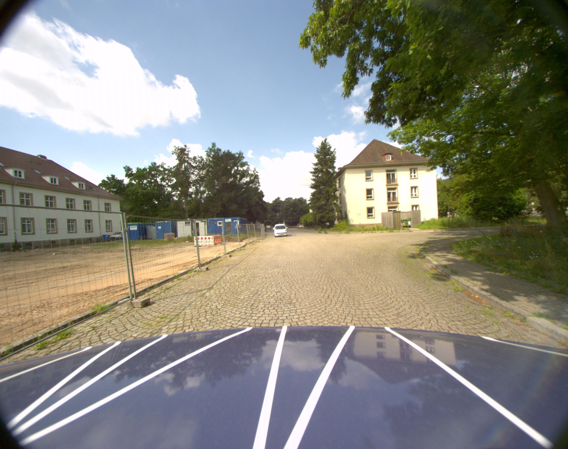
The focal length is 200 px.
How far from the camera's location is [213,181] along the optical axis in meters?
47.3

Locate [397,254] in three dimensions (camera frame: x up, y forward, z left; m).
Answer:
(-1.39, 10.10, -5.68)

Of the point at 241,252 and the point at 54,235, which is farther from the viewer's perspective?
the point at 54,235

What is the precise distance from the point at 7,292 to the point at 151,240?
68.8 ft

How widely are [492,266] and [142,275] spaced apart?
46.1 ft

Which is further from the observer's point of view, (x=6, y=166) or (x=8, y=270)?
(x=6, y=166)

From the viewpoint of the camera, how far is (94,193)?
130ft

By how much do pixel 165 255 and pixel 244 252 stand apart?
26.3 feet

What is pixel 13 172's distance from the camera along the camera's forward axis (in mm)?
28932

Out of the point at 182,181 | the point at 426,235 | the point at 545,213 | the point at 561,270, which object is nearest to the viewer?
the point at 561,270

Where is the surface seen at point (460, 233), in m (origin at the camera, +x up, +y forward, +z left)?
(-0.62, 19.17, -16.86)

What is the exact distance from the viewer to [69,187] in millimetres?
35721

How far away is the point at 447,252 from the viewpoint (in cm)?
936

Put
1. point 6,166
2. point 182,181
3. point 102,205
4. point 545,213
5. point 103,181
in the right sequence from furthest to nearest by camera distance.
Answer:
1. point 103,181
2. point 182,181
3. point 102,205
4. point 6,166
5. point 545,213

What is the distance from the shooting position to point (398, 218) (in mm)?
28090

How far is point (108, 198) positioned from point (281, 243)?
45.7 m

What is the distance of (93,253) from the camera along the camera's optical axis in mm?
21175

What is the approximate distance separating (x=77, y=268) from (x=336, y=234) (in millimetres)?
24995

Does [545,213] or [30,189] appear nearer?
[545,213]

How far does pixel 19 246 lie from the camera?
28.2 m

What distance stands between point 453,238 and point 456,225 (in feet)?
42.7

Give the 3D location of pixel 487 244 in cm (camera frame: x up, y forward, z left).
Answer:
(-71, 789, -800)

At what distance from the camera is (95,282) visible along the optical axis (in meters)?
8.79
